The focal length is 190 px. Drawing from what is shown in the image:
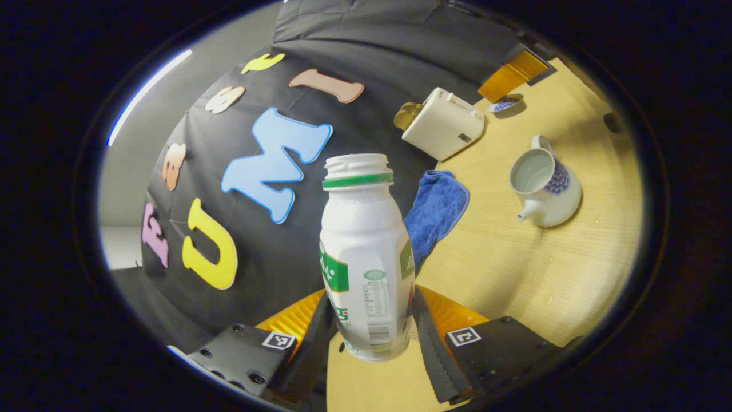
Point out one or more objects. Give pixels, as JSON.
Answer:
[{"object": "water bottle", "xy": [366, 252]}]

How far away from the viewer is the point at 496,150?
11.46 inches

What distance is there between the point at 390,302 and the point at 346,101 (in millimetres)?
729

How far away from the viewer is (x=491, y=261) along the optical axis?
0.194 m

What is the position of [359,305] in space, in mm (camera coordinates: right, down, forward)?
(-4, 58, 85)

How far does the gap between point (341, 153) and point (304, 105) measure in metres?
0.304

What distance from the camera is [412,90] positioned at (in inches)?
23.55

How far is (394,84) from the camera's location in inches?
23.56

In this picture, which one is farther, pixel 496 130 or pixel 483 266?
pixel 496 130

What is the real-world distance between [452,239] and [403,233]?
270 mm

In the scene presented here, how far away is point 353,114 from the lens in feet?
1.896

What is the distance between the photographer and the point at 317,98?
22.82 inches

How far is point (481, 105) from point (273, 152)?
0.745 meters

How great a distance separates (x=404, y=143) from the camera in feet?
1.904

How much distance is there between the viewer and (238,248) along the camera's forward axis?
1.720 ft

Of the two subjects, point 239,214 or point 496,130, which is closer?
point 496,130

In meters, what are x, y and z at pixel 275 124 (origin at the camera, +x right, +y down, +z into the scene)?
(-0.347, -0.366, 0.561)

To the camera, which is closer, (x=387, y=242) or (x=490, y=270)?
(x=387, y=242)
